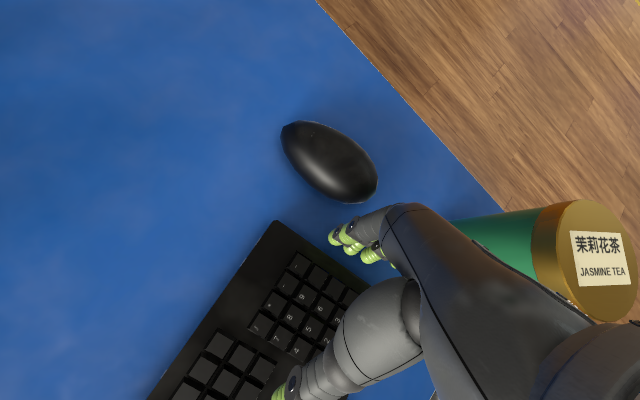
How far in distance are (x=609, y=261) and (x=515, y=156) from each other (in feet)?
5.189

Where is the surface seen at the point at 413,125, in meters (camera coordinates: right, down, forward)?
(0.110, -0.088, 0.305)

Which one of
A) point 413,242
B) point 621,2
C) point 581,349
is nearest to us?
point 581,349

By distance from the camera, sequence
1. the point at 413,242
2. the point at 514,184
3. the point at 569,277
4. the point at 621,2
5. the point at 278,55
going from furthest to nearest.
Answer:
the point at 621,2
the point at 514,184
the point at 278,55
the point at 569,277
the point at 413,242

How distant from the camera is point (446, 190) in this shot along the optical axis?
0.990ft

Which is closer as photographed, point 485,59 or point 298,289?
point 298,289

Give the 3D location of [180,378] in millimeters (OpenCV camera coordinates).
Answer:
(-97, 124, 180)

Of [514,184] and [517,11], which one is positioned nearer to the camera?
[514,184]

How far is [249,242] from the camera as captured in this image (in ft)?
0.744

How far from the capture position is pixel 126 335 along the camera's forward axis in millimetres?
190

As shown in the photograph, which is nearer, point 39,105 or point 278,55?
point 39,105

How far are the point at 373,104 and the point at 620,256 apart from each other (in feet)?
0.775

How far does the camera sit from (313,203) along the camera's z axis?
0.251 meters

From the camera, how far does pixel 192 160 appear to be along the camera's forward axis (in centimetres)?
22.5

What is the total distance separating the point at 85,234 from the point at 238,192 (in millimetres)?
114

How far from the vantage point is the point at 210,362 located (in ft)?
0.602

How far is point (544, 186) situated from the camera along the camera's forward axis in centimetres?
146.7

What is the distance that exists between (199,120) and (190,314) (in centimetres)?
16.5

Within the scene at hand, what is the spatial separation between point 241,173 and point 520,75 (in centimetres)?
201.6

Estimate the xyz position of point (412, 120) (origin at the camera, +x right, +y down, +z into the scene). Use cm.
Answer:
(10.9, -9.4, 30.6)

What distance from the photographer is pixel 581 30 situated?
6.219 ft

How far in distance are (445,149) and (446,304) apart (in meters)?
0.280

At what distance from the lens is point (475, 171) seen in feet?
4.372
